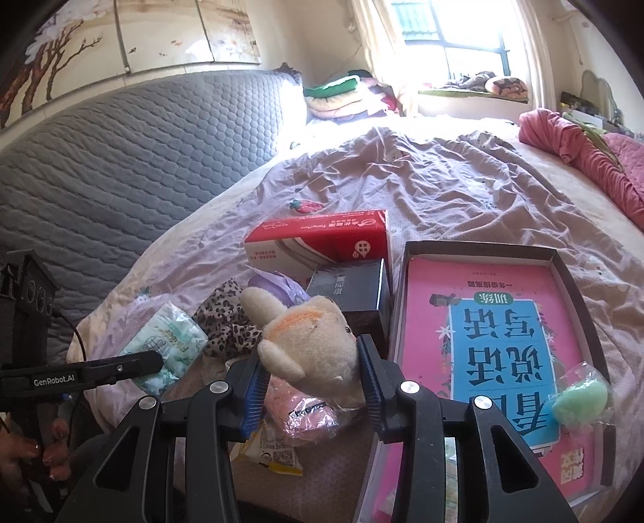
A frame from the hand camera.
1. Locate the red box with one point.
(322, 241)
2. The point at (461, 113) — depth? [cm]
194.6
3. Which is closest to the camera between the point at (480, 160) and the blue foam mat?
Not in this picture
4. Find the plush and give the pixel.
(313, 341)
